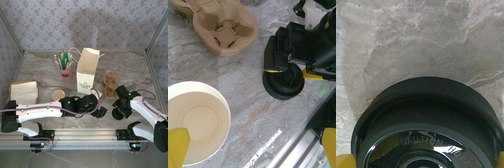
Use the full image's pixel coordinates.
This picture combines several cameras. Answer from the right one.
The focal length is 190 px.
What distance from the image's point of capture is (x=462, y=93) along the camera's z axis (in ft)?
0.309

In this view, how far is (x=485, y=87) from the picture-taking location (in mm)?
104

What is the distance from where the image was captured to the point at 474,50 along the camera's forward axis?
0.318 ft

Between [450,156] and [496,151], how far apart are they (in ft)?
0.088

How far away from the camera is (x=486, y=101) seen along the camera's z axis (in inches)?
4.17

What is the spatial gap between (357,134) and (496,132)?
0.242ft

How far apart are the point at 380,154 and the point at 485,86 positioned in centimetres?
6.7

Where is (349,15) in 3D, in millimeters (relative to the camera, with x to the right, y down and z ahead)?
(-35, -34, 95)

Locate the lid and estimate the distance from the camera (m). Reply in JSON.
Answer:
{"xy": [424, 115], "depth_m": 0.084}

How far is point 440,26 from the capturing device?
0.308 ft

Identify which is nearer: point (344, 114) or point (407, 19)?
point (407, 19)

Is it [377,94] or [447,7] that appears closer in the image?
[447,7]

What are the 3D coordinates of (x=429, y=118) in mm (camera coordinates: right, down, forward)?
(4, 16, 82)

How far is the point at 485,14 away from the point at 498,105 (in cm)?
5.1

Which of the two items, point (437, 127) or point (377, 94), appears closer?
point (437, 127)

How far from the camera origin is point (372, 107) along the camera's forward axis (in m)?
0.097

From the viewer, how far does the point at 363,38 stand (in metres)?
0.099

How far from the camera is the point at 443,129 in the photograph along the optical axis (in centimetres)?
8.0
